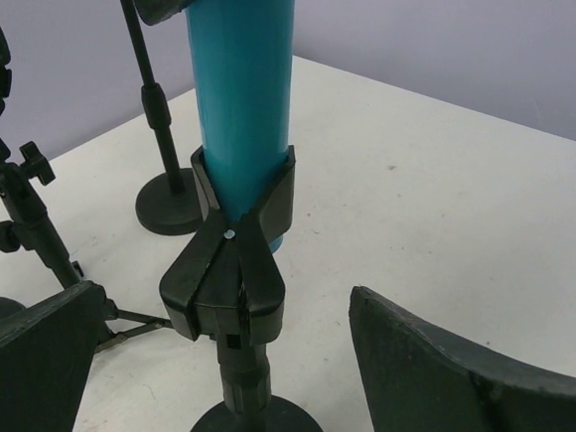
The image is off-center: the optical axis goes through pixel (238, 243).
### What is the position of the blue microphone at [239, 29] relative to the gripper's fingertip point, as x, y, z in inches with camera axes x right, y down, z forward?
0.2, -3.0, -1.2

